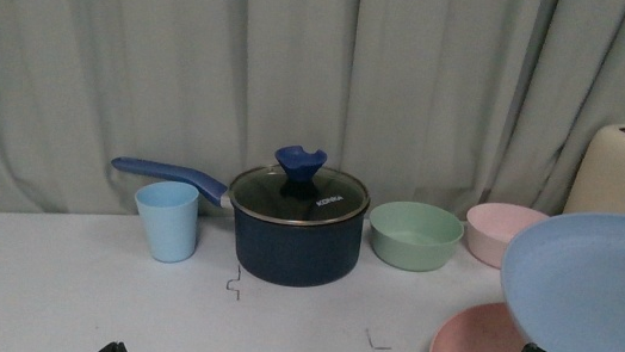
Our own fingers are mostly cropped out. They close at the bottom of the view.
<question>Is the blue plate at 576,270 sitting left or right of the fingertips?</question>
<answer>right</answer>
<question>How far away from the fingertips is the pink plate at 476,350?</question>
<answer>40.5 cm</answer>
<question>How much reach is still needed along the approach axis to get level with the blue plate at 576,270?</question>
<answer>24.9 cm</answer>
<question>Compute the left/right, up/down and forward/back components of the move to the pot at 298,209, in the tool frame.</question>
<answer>right by 2.3 cm; down by 16.0 cm; forward by 40.3 cm</answer>
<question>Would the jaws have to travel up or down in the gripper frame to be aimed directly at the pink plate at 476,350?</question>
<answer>down</answer>
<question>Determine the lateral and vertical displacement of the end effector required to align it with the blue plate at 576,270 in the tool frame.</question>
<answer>right by 24.4 cm; down by 14.2 cm</answer>
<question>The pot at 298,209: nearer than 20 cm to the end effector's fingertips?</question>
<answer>nope</answer>
